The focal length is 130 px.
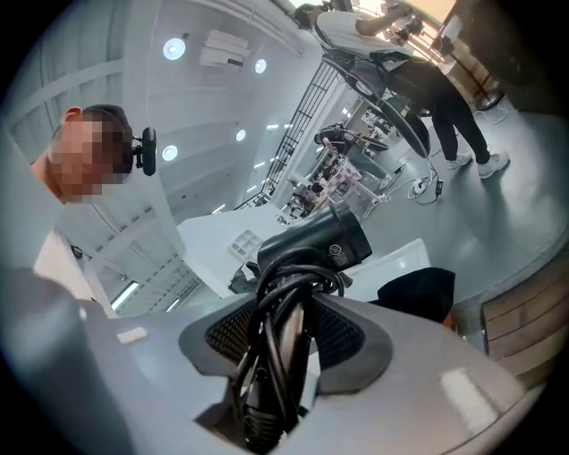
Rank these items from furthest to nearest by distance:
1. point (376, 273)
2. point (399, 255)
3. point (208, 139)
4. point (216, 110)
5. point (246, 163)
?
1. point (246, 163)
2. point (208, 139)
3. point (216, 110)
4. point (376, 273)
5. point (399, 255)

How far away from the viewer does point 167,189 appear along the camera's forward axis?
14.859 feet

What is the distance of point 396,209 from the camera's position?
4.071ft

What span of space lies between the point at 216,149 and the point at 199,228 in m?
3.905

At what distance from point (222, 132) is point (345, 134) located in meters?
5.700

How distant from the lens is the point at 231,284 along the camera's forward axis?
108.08 inches

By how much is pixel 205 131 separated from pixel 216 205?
4.695m

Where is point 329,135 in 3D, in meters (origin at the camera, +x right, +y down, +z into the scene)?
(0.682, -1.387, 1.748)

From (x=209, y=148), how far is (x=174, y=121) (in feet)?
6.744

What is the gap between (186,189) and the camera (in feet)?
17.913

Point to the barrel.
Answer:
(316, 245)

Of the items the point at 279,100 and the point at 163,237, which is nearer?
the point at 163,237

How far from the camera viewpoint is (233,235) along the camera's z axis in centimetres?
444.8

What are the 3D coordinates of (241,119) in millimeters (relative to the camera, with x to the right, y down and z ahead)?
(-2013, -5043, 5131)

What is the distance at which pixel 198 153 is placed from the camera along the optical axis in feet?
15.532

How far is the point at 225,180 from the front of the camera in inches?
289.80

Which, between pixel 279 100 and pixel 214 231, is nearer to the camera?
pixel 214 231

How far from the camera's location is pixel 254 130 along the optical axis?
619.5 centimetres
